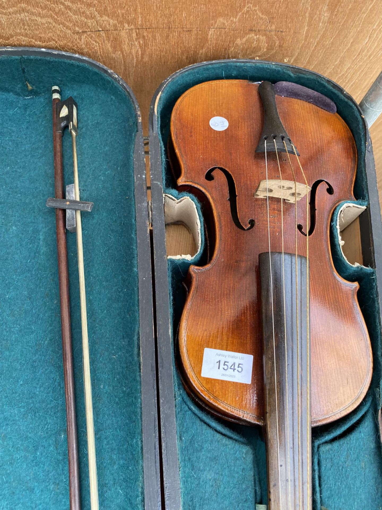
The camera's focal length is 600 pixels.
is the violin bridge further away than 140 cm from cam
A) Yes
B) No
B)
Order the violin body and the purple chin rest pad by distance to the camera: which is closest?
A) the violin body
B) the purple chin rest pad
A)
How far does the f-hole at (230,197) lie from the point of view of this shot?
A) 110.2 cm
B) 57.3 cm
B)
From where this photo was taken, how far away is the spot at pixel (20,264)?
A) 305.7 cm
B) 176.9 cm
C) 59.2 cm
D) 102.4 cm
C)
